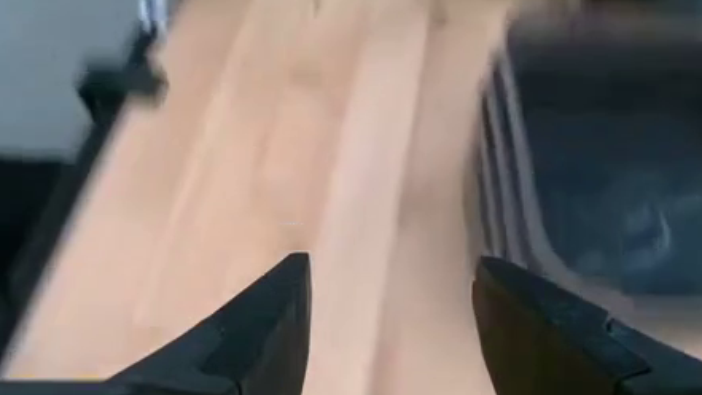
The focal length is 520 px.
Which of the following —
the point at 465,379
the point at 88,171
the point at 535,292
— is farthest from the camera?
the point at 88,171

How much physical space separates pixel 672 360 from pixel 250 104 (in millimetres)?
336

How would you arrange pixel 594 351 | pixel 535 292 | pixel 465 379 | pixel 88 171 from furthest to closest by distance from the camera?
1. pixel 88 171
2. pixel 465 379
3. pixel 535 292
4. pixel 594 351

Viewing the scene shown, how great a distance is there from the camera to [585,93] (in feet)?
0.950

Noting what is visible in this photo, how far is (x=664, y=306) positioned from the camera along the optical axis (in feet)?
0.671

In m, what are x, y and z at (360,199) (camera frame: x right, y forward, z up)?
(0.006, 0.336, -0.001)

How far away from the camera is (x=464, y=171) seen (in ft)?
1.140

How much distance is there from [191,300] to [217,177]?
8.2cm

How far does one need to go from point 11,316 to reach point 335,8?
0.309m

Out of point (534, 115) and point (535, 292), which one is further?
point (534, 115)

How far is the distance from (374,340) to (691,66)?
0.227 m

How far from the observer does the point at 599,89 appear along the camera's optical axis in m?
0.287

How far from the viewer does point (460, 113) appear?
0.368m

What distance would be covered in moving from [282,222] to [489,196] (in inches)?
5.38

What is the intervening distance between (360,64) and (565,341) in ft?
1.116

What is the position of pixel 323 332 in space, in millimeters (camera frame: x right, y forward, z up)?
(-15, 297, -76)

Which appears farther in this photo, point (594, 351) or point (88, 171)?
point (88, 171)

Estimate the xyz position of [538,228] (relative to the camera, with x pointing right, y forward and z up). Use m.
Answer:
(0.072, 0.198, -0.012)

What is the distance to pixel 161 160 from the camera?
0.347 meters

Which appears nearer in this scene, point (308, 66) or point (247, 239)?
point (247, 239)

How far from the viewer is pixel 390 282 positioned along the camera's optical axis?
1.020 ft

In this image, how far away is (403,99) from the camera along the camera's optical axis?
0.373 m

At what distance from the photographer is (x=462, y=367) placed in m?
0.290
